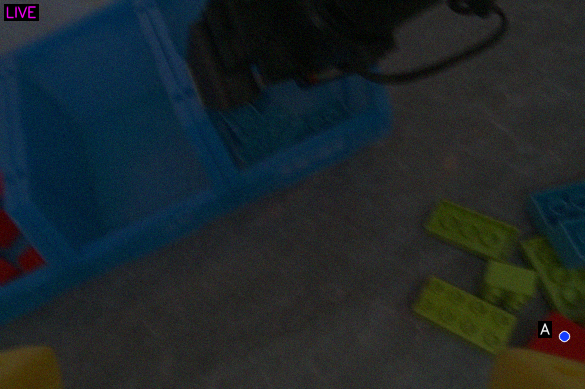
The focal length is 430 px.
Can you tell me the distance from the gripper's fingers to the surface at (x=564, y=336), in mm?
274 mm
